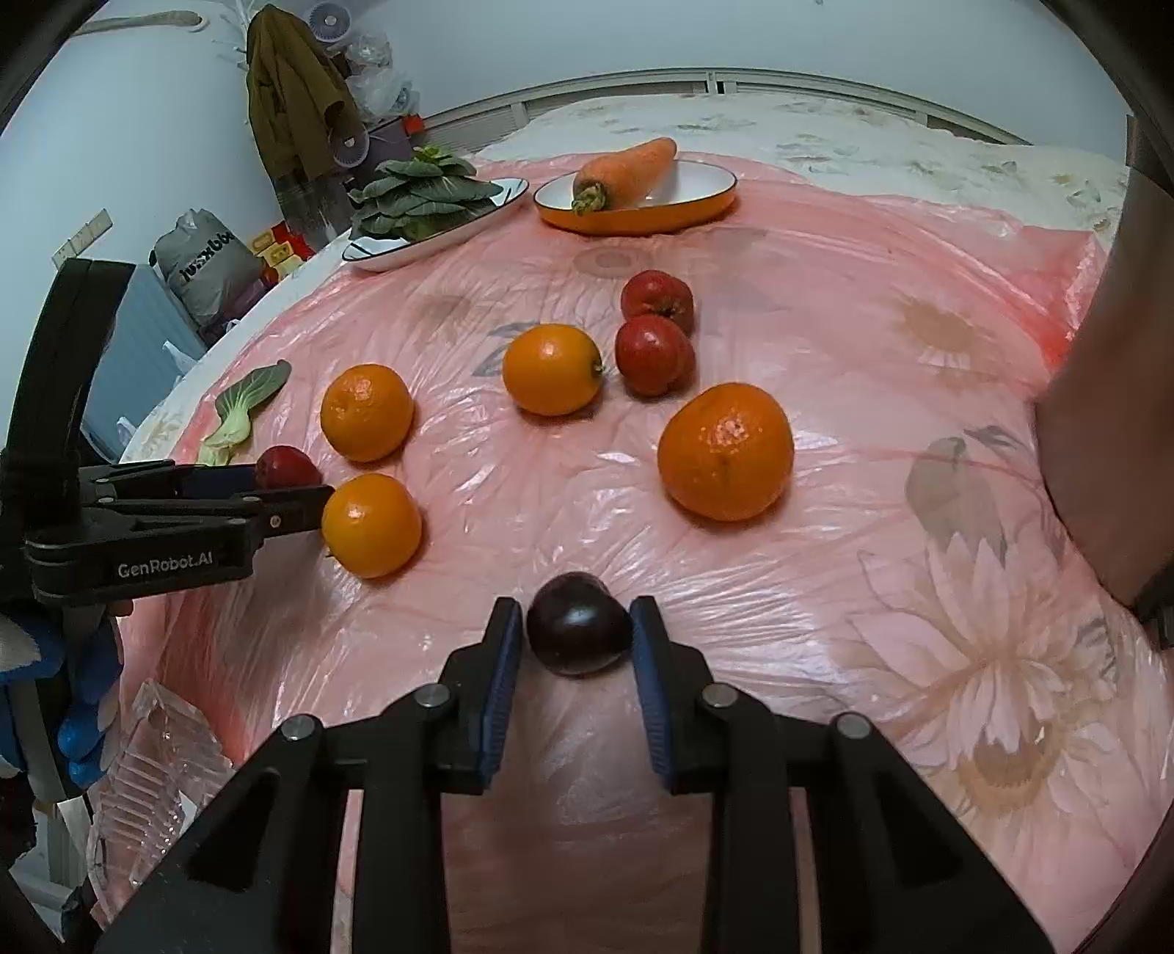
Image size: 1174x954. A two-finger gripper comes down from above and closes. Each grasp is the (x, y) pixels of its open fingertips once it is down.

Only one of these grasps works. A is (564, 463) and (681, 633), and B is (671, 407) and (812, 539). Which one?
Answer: B

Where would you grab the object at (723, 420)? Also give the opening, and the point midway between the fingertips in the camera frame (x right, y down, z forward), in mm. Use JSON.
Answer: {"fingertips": [[626, 463], [824, 476]], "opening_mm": 66, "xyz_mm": [48, -7, 139]}

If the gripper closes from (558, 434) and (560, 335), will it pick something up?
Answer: Yes

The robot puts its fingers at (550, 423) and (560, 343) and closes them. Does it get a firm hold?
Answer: Yes

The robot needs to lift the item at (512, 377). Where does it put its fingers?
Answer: [[482, 363], [640, 407]]

